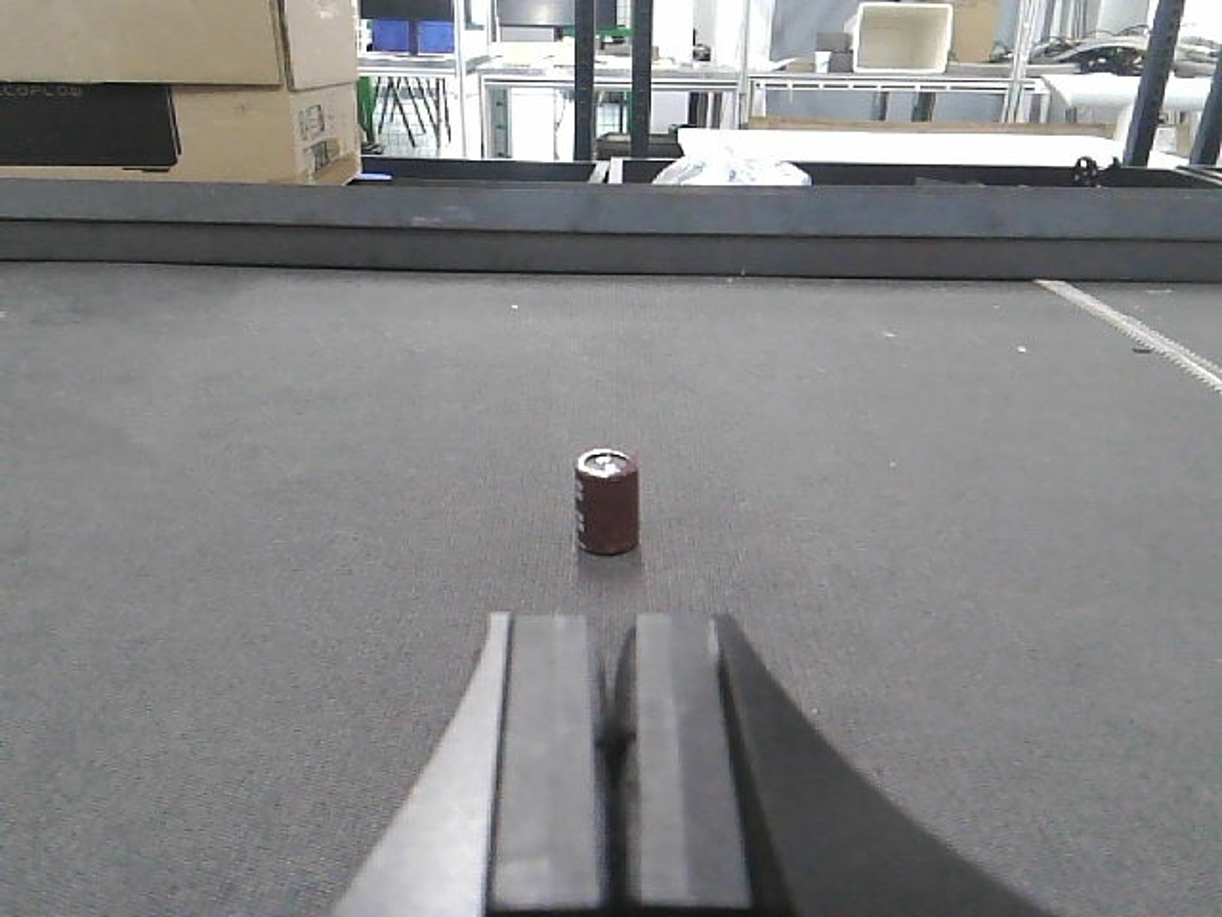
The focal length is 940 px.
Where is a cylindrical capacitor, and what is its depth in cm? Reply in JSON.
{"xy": [608, 501], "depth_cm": 41.9}
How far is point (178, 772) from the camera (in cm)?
30.9
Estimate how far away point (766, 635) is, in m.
0.380
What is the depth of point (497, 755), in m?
0.088
